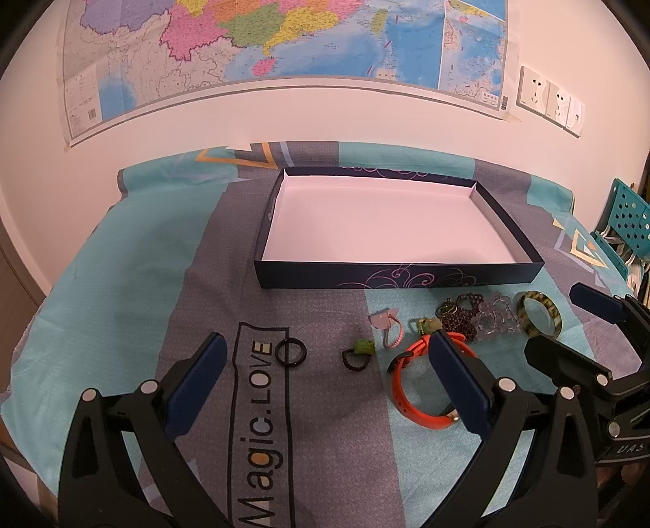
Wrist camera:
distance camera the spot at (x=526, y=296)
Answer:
It's roughly 7.8 inches from the lens.
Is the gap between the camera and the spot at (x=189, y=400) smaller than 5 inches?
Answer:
Yes
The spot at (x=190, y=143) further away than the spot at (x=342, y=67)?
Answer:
Yes
